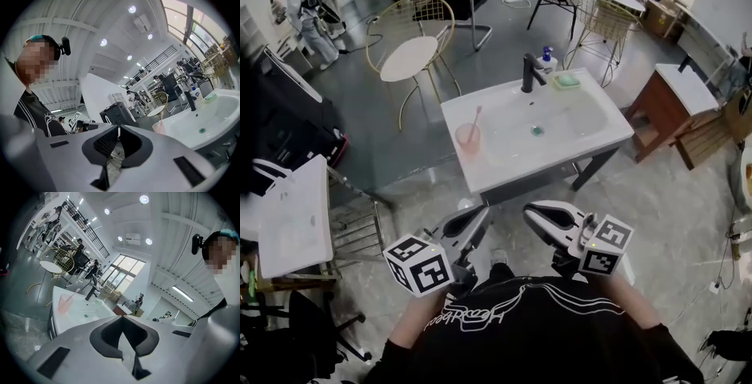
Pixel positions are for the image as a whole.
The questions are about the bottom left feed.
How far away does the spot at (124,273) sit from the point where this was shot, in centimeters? Approximately 476.2 cm.
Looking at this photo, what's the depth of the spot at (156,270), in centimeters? It's about 204.2 cm away.
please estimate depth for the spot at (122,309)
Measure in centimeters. The spot at (122,309) sits about 139.5 cm away.
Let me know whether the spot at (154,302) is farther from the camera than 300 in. no
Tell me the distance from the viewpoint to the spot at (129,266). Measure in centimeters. It's roughly 484.0 cm from the lens.
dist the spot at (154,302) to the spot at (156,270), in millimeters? Just about 2104 mm.
